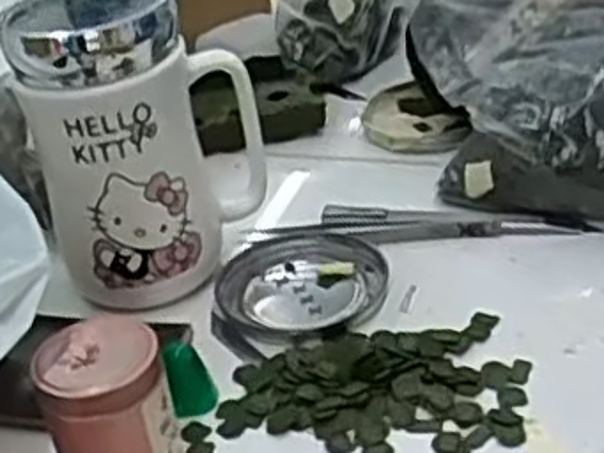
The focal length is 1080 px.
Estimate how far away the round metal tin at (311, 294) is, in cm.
50.7
